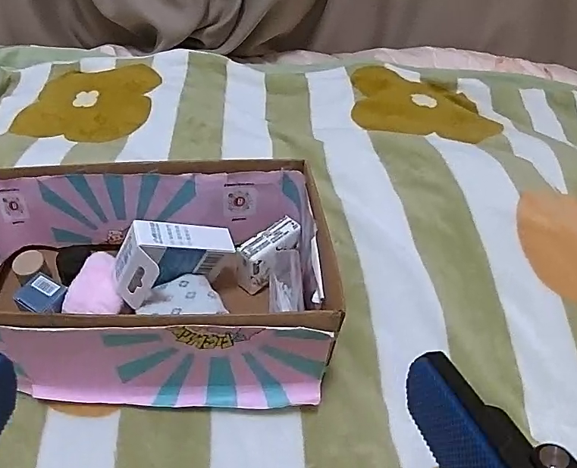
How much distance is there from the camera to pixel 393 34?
0.997 meters

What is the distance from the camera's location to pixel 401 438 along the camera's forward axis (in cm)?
33.1

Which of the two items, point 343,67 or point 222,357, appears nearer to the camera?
point 222,357

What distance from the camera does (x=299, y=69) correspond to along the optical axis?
82.0 centimetres

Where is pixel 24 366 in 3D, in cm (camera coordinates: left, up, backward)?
(19.5, -10.3, -30.0)

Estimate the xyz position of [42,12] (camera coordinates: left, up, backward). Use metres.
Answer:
(0.554, 0.523, -0.885)

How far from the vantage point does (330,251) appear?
328 mm

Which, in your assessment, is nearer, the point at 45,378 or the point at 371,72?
the point at 45,378

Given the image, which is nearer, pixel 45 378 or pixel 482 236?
pixel 45 378

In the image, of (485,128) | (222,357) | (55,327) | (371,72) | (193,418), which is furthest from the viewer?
(371,72)

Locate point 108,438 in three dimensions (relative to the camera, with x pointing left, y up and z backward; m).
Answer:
(0.130, -0.156, -0.308)

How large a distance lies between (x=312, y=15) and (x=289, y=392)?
2.836ft

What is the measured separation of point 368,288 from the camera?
43.2 cm

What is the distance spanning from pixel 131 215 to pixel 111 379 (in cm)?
16.5

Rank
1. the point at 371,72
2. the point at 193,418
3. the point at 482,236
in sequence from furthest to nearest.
the point at 371,72 → the point at 482,236 → the point at 193,418

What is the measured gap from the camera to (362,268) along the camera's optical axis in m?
0.448

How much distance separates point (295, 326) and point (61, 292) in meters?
0.208

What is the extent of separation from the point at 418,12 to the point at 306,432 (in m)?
0.944

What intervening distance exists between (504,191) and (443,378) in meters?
0.443

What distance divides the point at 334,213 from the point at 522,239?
0.206 m

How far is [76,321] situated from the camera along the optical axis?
0.881 ft

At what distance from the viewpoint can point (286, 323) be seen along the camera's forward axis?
28.5cm

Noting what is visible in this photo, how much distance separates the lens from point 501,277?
431mm
